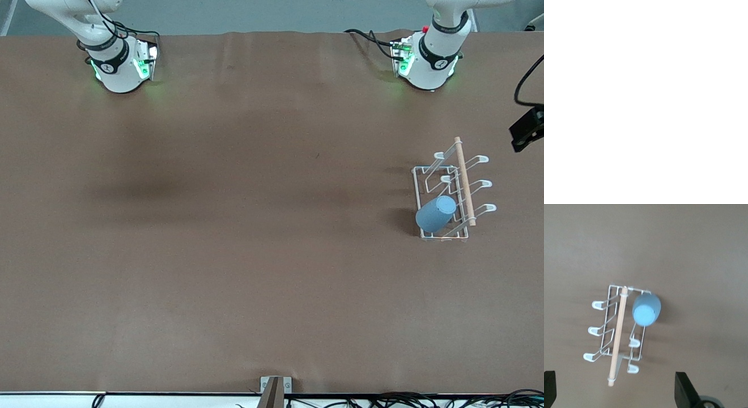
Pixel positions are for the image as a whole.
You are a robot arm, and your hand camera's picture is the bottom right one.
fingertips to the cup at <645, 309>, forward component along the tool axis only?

Something like 31.9 cm.

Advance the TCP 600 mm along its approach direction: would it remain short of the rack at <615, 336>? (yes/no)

No

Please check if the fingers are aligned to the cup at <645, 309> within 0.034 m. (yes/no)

No

